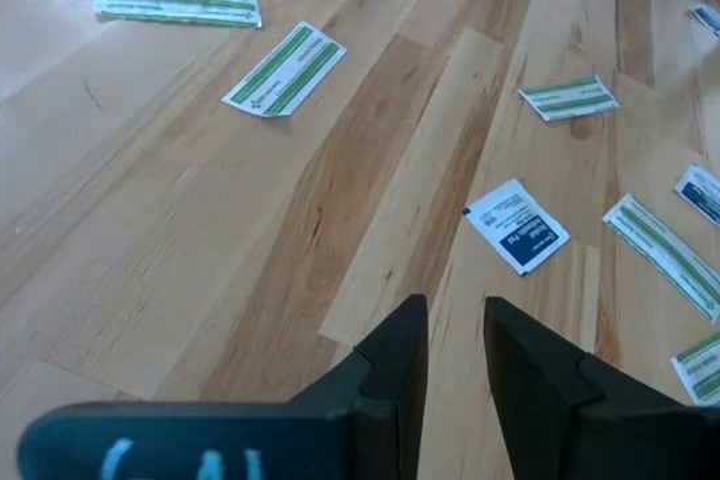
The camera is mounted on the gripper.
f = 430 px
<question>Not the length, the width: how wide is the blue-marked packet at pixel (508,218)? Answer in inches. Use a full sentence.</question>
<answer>Side to side, the width of the blue-marked packet at pixel (508,218) is about 2.0 inches.</answer>
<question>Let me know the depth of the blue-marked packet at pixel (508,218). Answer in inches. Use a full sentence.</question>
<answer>Seen from the camera, the blue-marked packet at pixel (508,218) lies at a depth of 9.9 inches.</answer>
